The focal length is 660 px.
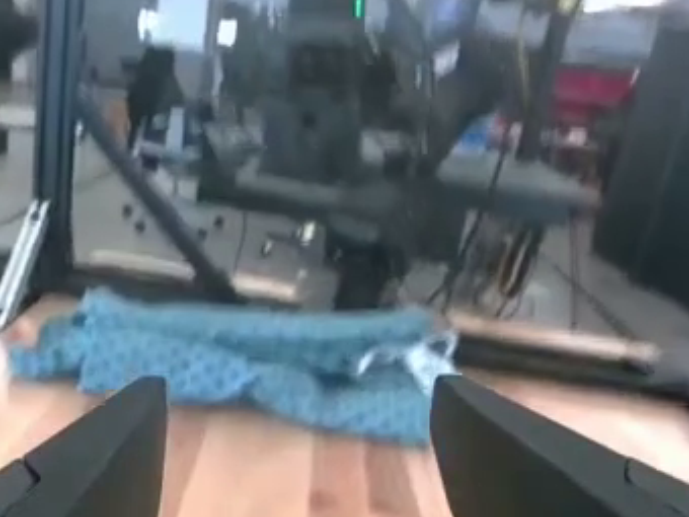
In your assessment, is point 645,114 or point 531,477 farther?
point 645,114

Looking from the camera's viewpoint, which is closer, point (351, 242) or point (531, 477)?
point (531, 477)

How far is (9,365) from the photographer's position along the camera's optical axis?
0.555 meters

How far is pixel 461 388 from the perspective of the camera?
3.99 inches

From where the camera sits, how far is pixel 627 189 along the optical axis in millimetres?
4602

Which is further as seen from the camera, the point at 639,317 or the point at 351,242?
the point at 639,317

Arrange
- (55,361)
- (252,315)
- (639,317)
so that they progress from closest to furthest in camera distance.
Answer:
(55,361) < (252,315) < (639,317)

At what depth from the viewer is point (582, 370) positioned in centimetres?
78.9

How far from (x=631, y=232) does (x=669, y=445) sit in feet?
13.706

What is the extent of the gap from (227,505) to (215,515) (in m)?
0.014

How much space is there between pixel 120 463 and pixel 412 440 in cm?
53.0

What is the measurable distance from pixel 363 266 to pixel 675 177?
13.236ft

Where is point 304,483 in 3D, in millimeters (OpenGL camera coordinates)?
(-31, -170, -491)

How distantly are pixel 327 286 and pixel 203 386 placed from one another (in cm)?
28.3

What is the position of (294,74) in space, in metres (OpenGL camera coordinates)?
(-0.041, 0.146, -0.527)

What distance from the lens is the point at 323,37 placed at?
532 mm

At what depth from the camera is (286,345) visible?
613 mm

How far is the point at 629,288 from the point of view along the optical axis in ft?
14.929

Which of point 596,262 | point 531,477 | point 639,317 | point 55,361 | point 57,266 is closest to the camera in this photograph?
point 531,477

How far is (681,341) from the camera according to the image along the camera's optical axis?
383.0cm

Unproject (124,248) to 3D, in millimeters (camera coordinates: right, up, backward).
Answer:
(-338, 16, -970)

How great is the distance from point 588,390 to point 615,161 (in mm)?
4157

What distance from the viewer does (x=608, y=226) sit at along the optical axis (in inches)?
186.58
